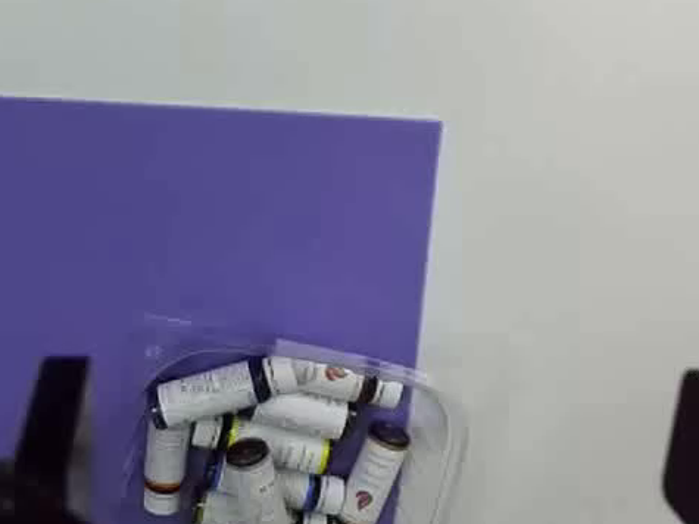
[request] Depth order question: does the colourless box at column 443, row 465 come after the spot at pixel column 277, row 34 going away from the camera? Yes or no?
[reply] Yes.
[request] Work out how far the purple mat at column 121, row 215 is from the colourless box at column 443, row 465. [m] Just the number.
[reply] 0.238
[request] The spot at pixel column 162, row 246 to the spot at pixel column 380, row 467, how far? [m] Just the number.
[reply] 0.172
